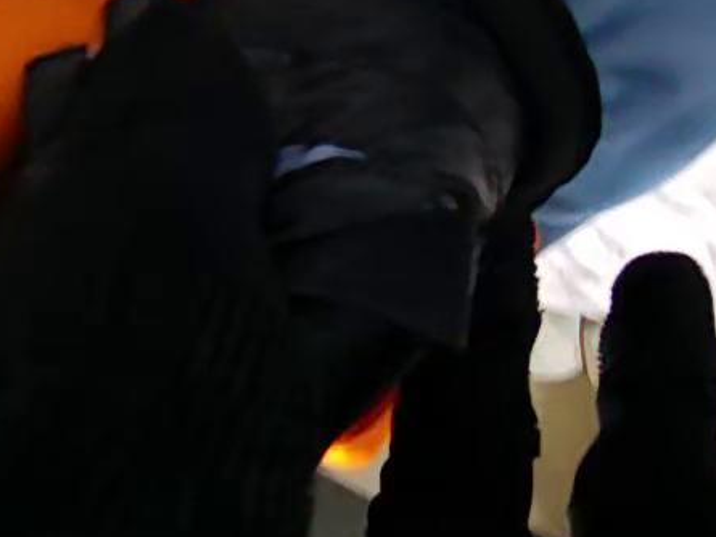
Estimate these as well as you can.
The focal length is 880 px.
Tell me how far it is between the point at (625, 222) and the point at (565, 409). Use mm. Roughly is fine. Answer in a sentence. The 3D distance between the point at (625, 222) and the point at (565, 409) comes to 370 mm.
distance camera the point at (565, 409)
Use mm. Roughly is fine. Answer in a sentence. The image puts the point at (565, 409) at a depth of 706 mm.
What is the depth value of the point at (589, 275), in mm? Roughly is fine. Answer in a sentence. The camera's distance to the point at (589, 275) comes out to 437 mm.
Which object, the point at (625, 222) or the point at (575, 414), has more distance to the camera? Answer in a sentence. Of the point at (625, 222) and the point at (575, 414), the more remote from the camera is the point at (575, 414).
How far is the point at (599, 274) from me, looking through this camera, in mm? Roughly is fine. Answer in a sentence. Seen from the camera, the point at (599, 274) lies at a depth of 428 mm.
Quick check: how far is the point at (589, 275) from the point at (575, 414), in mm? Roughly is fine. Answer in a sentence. distance from the point at (589, 275) to the point at (575, 414) is roughly 291 mm
